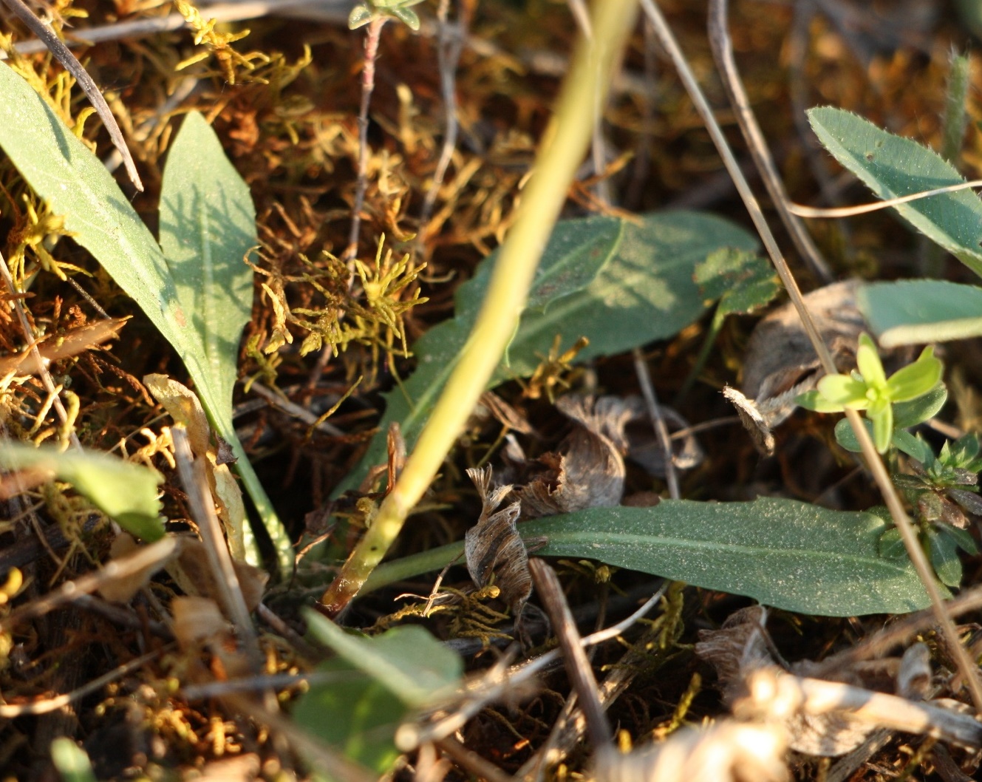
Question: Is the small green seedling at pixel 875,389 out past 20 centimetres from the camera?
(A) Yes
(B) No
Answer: (B)

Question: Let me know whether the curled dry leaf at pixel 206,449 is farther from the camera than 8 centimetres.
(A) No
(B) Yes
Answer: (B)

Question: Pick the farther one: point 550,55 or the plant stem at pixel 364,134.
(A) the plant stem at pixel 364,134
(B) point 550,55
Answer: (B)

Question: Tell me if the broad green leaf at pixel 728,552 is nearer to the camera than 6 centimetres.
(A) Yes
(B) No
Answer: (B)

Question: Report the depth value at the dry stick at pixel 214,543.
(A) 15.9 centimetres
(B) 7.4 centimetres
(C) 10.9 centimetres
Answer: (C)

